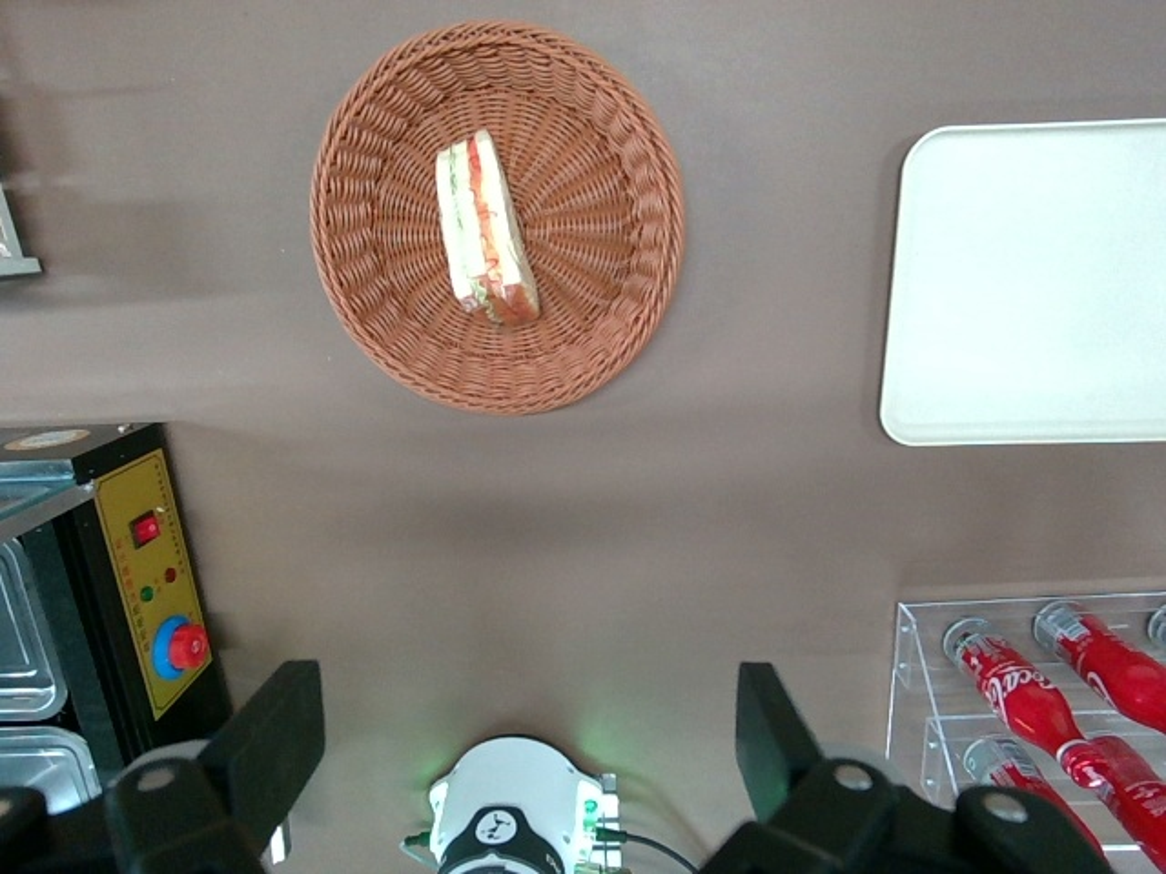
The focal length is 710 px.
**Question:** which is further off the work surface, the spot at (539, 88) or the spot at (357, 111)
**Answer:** The spot at (357, 111).

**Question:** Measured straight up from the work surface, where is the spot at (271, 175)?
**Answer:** 0.0 cm.

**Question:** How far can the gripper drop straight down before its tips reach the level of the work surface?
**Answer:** 48.4 cm.

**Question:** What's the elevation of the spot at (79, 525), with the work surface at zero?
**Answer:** 13.6 cm.

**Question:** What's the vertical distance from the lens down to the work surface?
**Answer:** 62.5 cm.

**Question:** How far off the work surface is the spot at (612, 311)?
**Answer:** 1.9 cm.

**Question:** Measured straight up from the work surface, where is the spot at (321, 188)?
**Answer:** 5.1 cm.

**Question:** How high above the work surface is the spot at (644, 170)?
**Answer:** 3.5 cm.

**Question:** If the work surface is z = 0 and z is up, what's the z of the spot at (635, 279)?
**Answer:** 2.4 cm.

